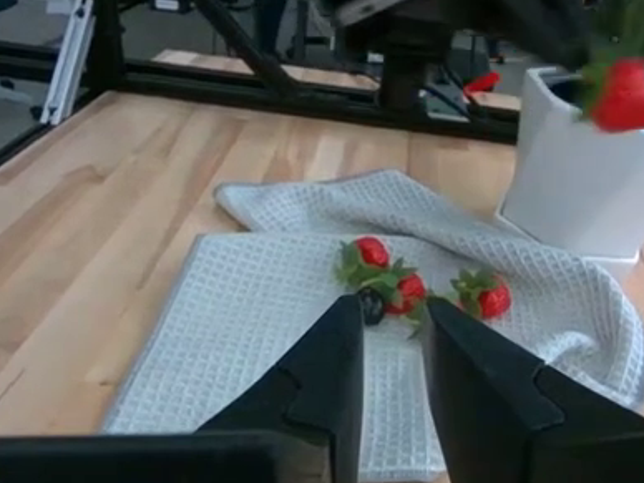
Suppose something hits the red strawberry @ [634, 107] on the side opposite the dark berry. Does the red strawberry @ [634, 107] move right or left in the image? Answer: left
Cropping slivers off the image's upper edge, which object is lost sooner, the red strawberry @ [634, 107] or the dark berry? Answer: the red strawberry
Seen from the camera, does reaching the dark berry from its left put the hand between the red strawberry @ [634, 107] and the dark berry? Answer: no
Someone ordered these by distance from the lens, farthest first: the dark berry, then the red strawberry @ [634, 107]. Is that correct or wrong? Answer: correct
